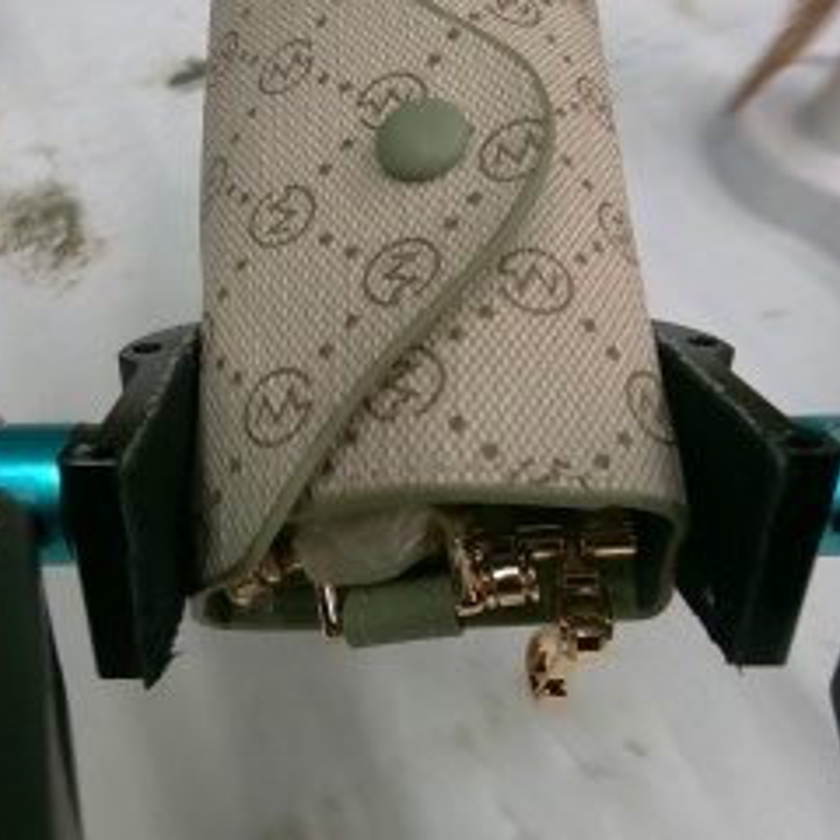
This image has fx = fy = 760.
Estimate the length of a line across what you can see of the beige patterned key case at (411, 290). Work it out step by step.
Real size ≈ 5.2 cm
Endpoints: (207, 295), (638, 285)
Apparent size = √((638 − 207)² + (295 − 285)²) = 431 px
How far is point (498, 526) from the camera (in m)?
0.09
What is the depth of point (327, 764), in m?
0.12
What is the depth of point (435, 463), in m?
0.08
